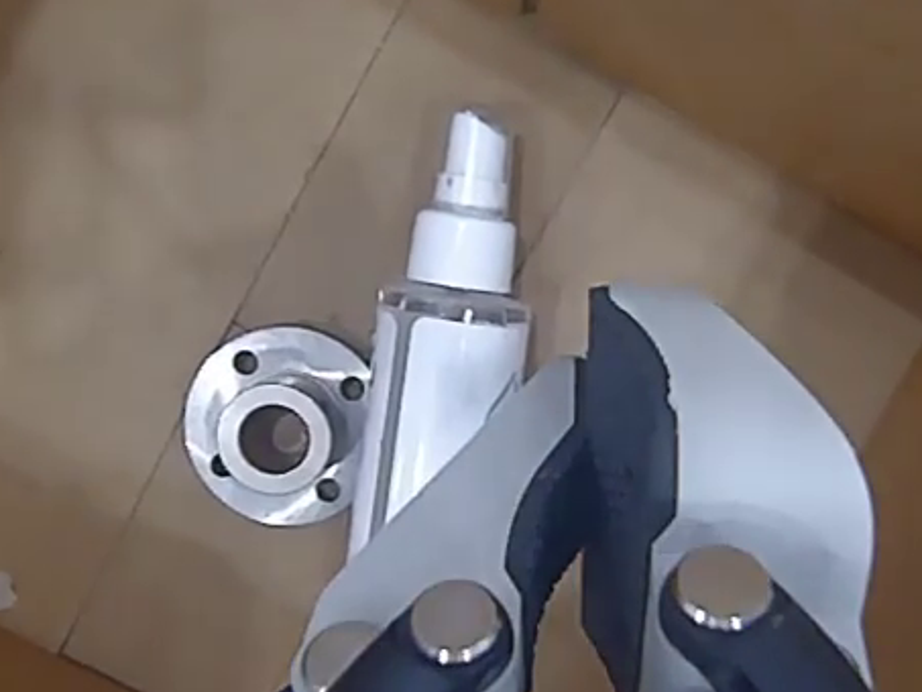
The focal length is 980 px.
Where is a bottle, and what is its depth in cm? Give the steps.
Pixel: (450, 330)
Endpoints: (377, 328), (526, 347)
Span in the image = √((526 - 377)² + (347 - 328)²) = 150 px
True span ≈ 3.6 cm
Depth = focal length × true span / span in the image = 980 × 3.6 / 150 = 23.5 cm
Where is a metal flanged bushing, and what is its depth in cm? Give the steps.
Pixel: (279, 397)
Endpoints: (275, 328), (275, 524)
Span in the image = 524 - 328 = 196 px
True span ≈ 5.3 cm
Depth = focal length × true span / span in the image = 980 × 5.3 / 196 = 26.5 cm
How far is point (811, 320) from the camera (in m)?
0.28
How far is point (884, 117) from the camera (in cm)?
17.6
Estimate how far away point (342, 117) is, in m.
0.26
